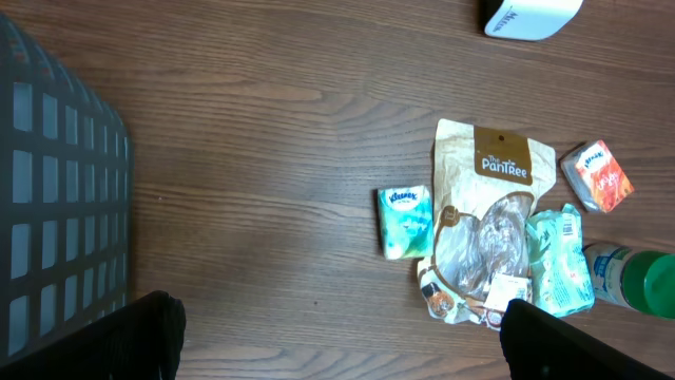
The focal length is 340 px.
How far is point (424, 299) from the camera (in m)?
0.393
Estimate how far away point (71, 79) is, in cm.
21.7
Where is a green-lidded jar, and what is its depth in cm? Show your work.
Location: (631, 273)
Endpoints: (626, 306), (634, 250)
Span in the image = √((634 - 626)² + (306 - 250)²) = 57 px
Physical span ≈ 6.1 cm
Distance from the camera = focal length × physical span / span in the image = 340 × 6.1 / 57 = 36.4 cm
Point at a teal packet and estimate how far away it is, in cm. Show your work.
Location: (563, 296)
Endpoints: (548, 211), (566, 314)
Span in the image = √((566 - 548)² + (314 - 211)²) = 105 px
Physical span ≈ 11.7 cm
Distance from the camera = focal length × physical span / span in the image = 340 × 11.7 / 105 = 37.9 cm
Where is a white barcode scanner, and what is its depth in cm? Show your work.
Location: (528, 20)
Endpoints: (487, 20), (569, 20)
Span in the image = 569 - 487 = 82 px
Physical span ≈ 8.9 cm
Distance from the camera = focal length × physical span / span in the image = 340 × 8.9 / 82 = 36.9 cm
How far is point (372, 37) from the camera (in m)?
0.392
